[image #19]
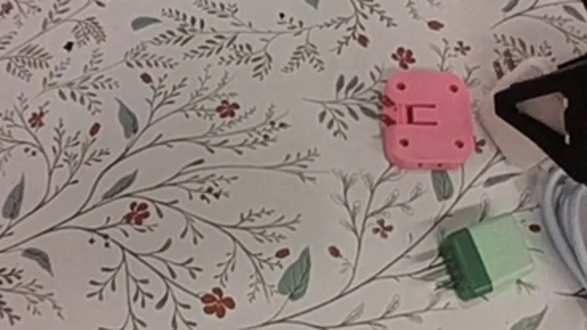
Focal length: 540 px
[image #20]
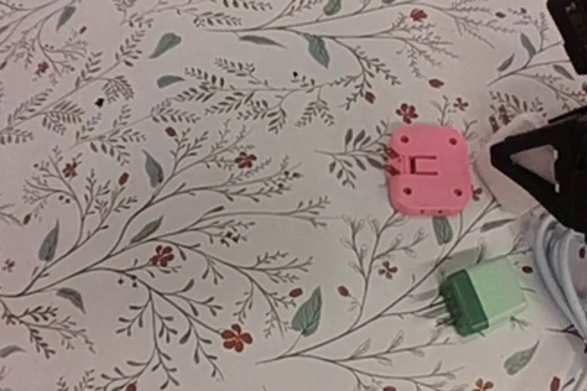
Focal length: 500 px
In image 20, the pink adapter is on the right.
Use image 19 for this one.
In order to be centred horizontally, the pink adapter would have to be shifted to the left.
